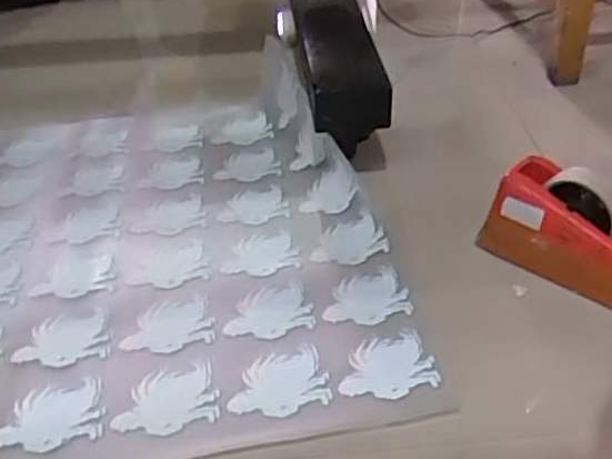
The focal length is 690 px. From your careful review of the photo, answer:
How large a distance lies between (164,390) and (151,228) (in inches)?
9.77

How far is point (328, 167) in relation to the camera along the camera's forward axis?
34.48 inches

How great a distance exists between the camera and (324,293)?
0.728 meters

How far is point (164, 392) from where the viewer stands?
63.9 centimetres

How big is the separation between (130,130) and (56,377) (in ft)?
1.520

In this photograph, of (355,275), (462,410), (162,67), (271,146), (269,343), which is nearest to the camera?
(462,410)

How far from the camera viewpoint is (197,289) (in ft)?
2.440

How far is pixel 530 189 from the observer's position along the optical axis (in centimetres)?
70.4

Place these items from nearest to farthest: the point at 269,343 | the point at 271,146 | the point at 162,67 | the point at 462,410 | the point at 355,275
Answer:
the point at 462,410
the point at 269,343
the point at 355,275
the point at 271,146
the point at 162,67

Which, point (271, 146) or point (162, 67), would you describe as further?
point (162, 67)

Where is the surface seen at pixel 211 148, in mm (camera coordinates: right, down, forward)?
(-131, -113, 970)

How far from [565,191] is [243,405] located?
37.8cm

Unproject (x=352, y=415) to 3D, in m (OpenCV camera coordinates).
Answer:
(0.041, 0.161, 0.608)

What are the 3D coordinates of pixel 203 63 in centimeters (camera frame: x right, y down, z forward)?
(-18.1, -29.4, 123.1)

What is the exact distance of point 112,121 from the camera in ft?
3.431

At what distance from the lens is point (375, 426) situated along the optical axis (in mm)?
596

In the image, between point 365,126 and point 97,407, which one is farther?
point 365,126

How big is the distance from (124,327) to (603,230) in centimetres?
48.5

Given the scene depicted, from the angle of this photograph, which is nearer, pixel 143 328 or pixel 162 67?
pixel 143 328

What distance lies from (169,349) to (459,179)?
0.440 m

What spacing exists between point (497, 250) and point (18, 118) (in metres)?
0.910

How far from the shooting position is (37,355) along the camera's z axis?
2.226 ft

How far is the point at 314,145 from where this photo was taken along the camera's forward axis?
0.895 m
